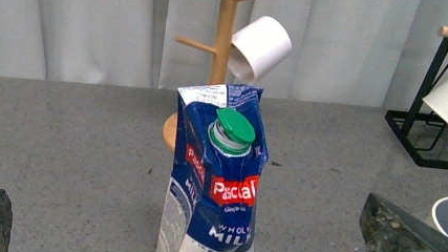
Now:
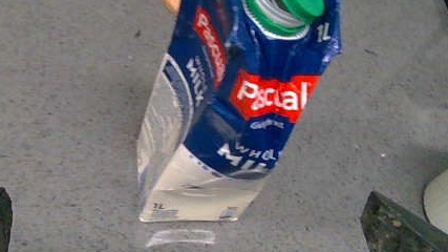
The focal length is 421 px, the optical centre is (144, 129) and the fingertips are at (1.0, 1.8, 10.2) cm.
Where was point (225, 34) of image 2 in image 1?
[201, 156]
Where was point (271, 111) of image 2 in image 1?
[237, 201]
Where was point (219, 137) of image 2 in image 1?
[208, 222]
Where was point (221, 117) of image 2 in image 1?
[207, 207]
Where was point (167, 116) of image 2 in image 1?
[175, 222]
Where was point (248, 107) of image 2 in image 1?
[220, 197]
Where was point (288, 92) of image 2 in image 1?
[244, 188]
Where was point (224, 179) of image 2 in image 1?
out of view
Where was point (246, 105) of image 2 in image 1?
[219, 197]
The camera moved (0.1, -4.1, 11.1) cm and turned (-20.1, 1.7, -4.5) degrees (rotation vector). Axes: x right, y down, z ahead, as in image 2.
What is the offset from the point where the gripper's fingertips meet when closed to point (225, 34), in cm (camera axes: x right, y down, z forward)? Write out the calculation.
Match in image 1: (201, 156)
Lens distortion: small
Without the rotation = (201, 156) rotated by (20.1, -1.7, 4.5) degrees = (194, 9)
Disparity in x = 194 - 225 = -31 px
Pixels from centre = 194 - 144 = 50 px
Depth = (focal length * move right - pixels from centre * move ahead) / disparity = (421 * 0.1 - 50 * 11.1) / (-31) = (42.1 - 555) / (-31) = -512.9 / (-31) = 16.5 cm
Right of the camera = (x - centre x) * depth / focal length = (225 - 144) * 16.5 / 421 = 3.2 cm
Down from the camera = (y - centre y) * depth / focal length = (34 - 129) * 16.5 / 421 = -3.7 cm
From the fingertips = (right, down, depth) - fingertips = (3.2, -3.7, 16.5) - (1.0, 1.8, 10.2) = (2.2, -5.5, 6.3) cm
If I closed now, would that point be between the fingertips? no
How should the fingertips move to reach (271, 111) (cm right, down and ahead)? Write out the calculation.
Match in image 1: (237, 201)
Lens distortion: small
Without the rotation = (237, 201) rotated by (20.1, -1.7, 4.5) degrees = (224, 59)
Disparity in y = 59 - 111 = -52 px
Pixels from centre = 59 - 129 = -70 px
Depth = (focal length * move down - pixels from centre * move ahead) / disparity = (421 * (-4.1) - (-70) * 11.1) / (-52) = (-1726.1 - (-777)) / (-52) = -949.1 / (-52) = 18.3 cm
Right of the camera = (x - centre x) * depth / focal length = (271 - 144) * 18.3 / 421 = 5.5 cm
Down from the camera = (y - centre y) * depth / focal length = (111 - 129) * 18.3 / 421 = -0.8 cm
From the fingertips = (right, down, depth) - fingertips = (5.5, -0.8, 18.3) - (1.0, 1.8, 10.2) = (4.5, -2.6, 8.1) cm
If I closed now, would that point be between the fingertips? no
